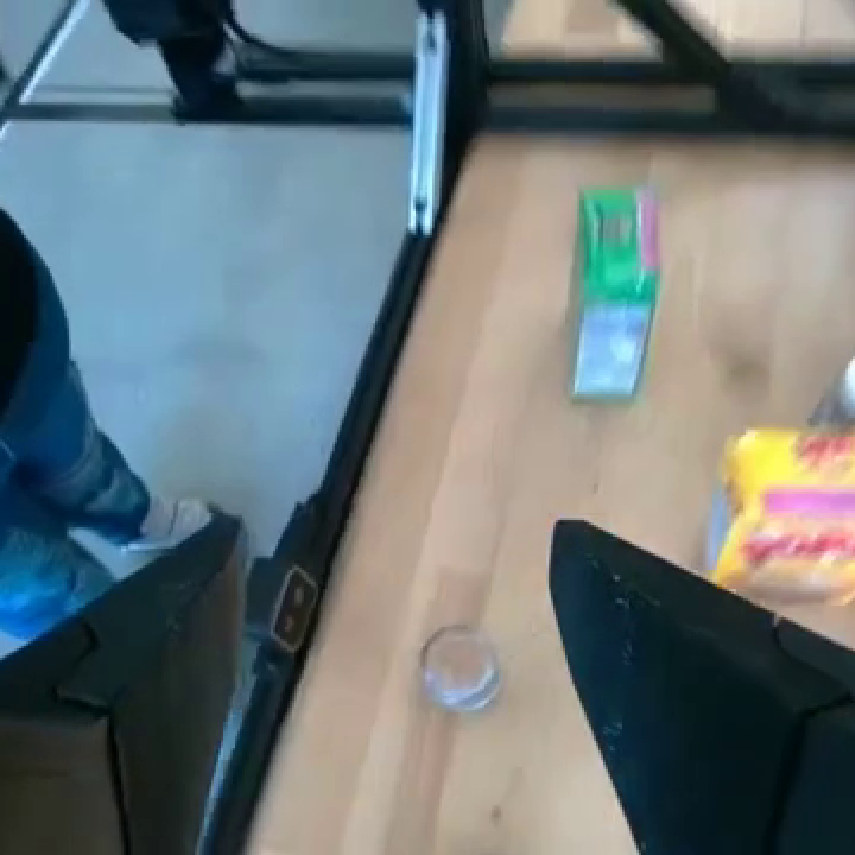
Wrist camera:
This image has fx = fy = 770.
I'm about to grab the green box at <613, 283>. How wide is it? ~1.7 inches
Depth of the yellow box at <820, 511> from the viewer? ~12.8 inches
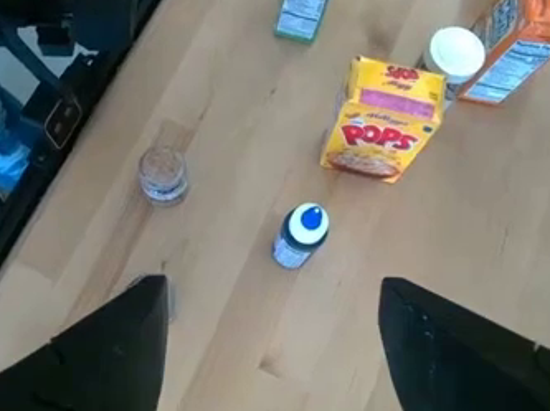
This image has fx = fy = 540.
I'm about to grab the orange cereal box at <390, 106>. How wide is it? ~2.8 inches
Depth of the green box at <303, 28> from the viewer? ~20.4 inches
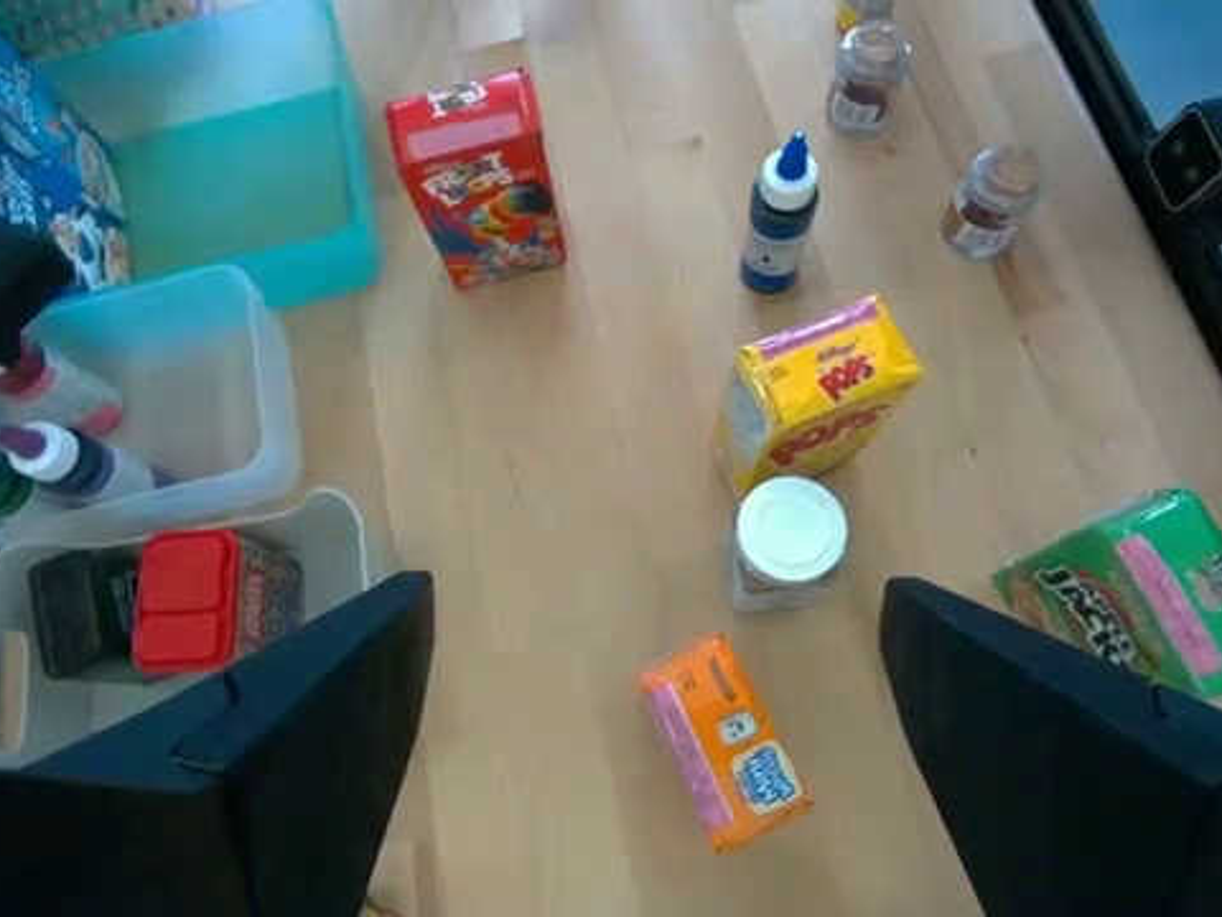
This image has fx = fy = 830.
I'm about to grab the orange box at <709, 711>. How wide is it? ~1.4 inches
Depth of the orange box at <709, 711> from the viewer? ~12.1 inches
